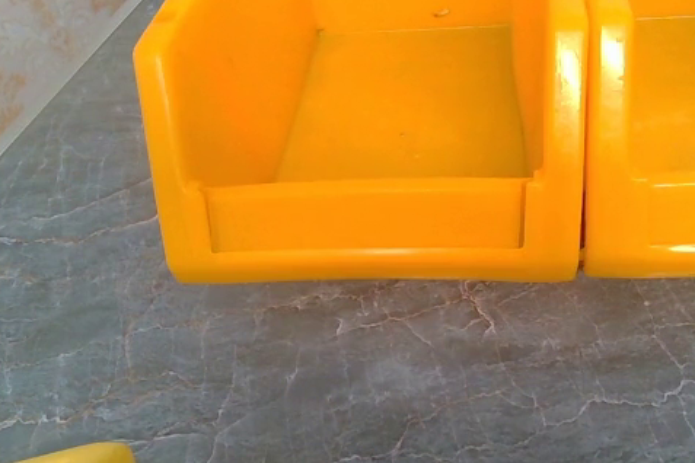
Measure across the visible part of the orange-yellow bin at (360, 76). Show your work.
True size ≈ 12.0 cm
Opposite edges: (142, 96), (583, 96)
Apparent size = 583 − 142 = 441 px
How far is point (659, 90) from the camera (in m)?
0.239
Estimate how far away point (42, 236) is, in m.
0.227
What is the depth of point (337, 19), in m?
0.283
